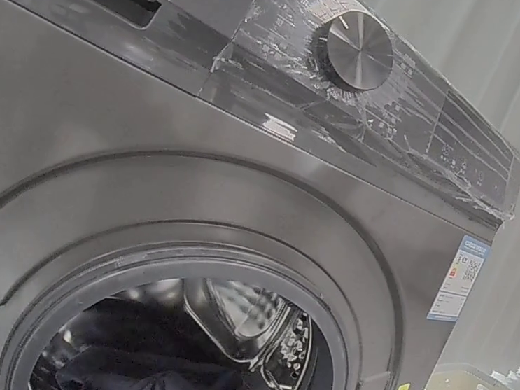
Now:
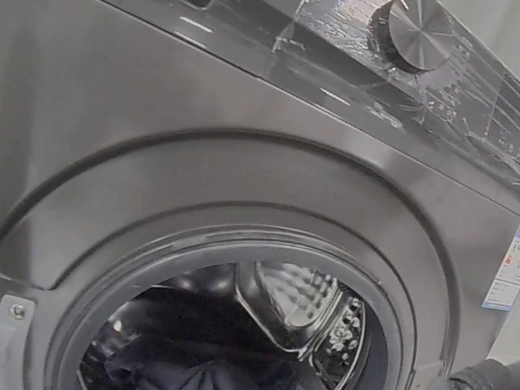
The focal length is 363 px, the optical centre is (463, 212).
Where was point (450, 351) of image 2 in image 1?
[396, 362]
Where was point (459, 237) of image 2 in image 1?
[402, 252]
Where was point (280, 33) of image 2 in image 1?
[219, 53]
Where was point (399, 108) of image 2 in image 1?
[338, 126]
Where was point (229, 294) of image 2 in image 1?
[177, 305]
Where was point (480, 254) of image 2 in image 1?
[424, 268]
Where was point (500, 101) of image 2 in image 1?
[442, 117]
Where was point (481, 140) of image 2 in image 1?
[422, 157]
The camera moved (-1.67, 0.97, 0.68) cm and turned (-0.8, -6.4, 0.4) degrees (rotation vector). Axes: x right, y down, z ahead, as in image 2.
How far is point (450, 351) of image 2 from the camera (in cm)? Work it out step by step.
In image 1: (396, 362)
Lens distortion: too large to triangulate
Estimated depth ≈ 41.0 cm
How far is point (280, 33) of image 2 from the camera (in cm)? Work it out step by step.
In image 1: (219, 53)
Lens distortion: too large to triangulate
Estimated depth ≈ 18.9 cm
